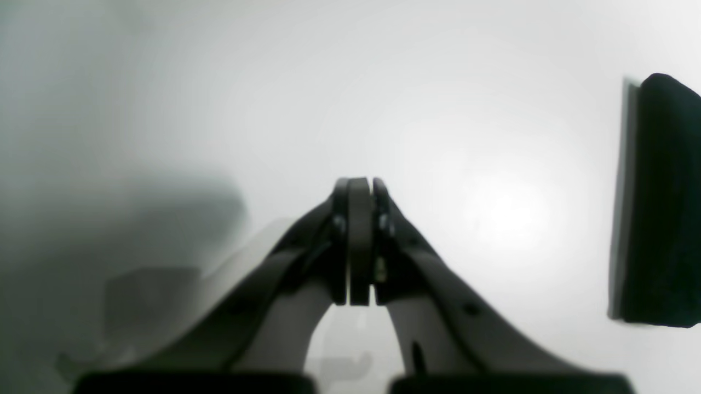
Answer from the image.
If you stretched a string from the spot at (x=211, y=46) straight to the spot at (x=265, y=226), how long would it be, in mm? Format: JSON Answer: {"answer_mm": 117}
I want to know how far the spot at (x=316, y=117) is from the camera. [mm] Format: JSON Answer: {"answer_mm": 187}
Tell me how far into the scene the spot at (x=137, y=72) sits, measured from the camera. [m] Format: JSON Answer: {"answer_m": 0.179}
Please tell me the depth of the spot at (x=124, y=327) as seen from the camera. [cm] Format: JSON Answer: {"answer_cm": 17.7}
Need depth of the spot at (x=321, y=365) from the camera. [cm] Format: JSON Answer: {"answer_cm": 18.1}
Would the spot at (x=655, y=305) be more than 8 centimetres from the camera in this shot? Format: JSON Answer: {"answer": true}
